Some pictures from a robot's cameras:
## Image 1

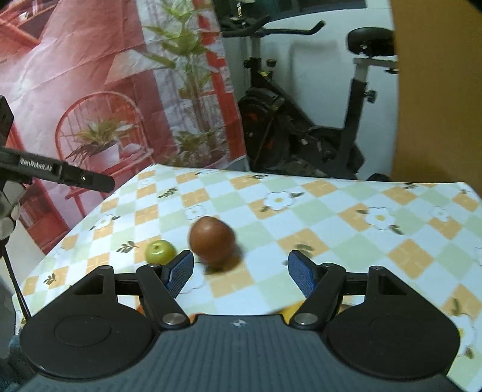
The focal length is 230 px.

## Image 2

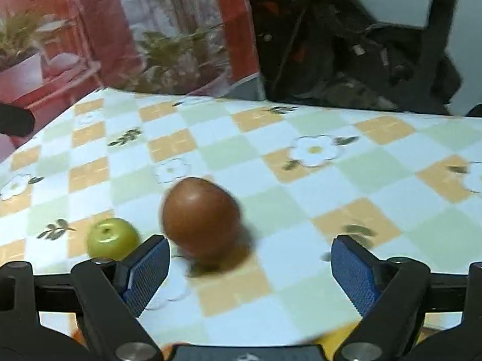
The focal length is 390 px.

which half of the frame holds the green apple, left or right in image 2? Left
